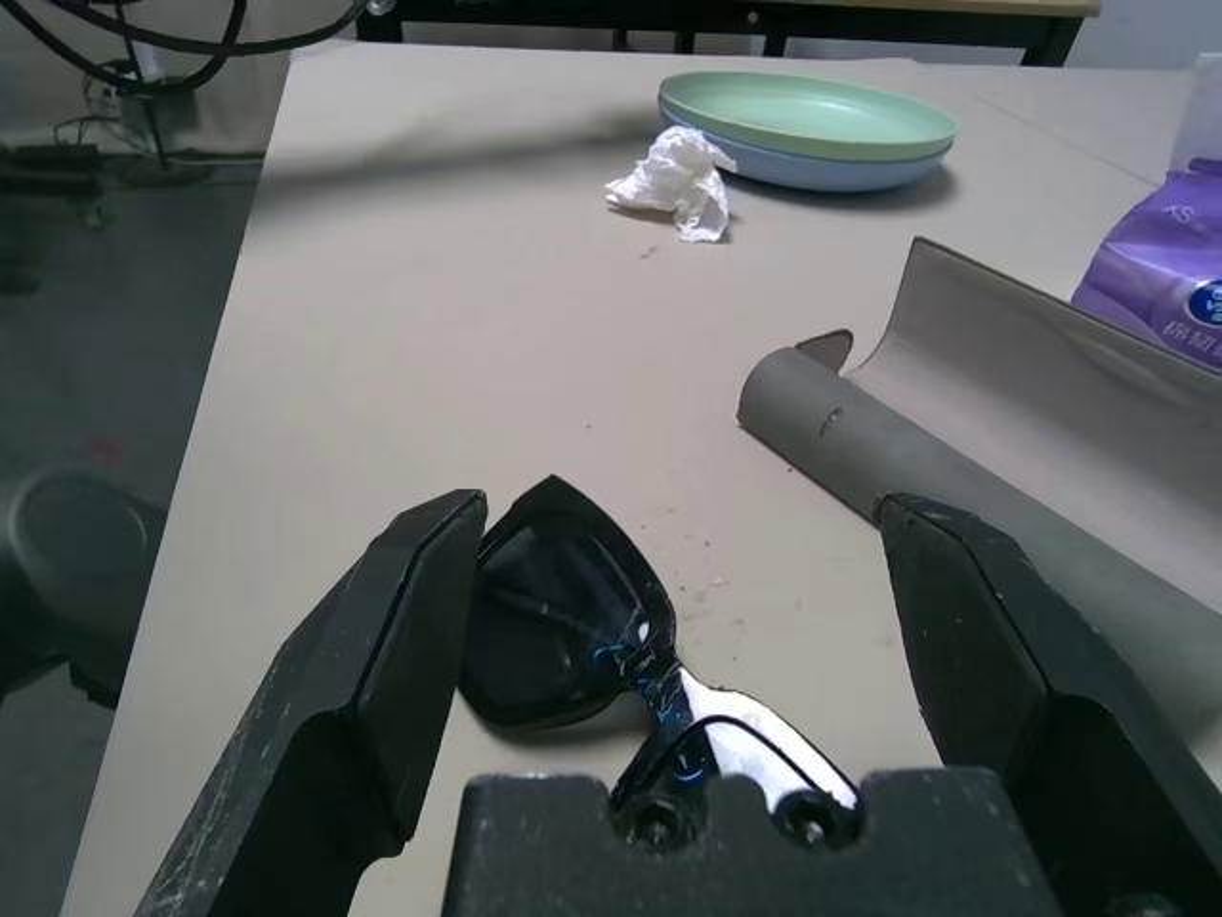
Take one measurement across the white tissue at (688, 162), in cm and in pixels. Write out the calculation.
True span ~ 4.1 cm
Opposite edges: (664, 210), (703, 134)
Span in pixels = sqrt((703 - 664)**2 + (210 - 134)**2) = 85 px
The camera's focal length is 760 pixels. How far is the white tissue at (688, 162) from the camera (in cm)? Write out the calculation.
Distance from the camera = focal length * true span / span in pixels = 760 * 4.1 / 85 = 36.7 cm
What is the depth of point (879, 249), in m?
0.393
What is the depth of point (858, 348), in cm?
31.3
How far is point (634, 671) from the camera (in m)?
0.159
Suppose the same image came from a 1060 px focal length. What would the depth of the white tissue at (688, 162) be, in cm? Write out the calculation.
Distance from the camera = focal length * true span / span in pixels = 1060 * 4.1 / 85 = 51.1 cm
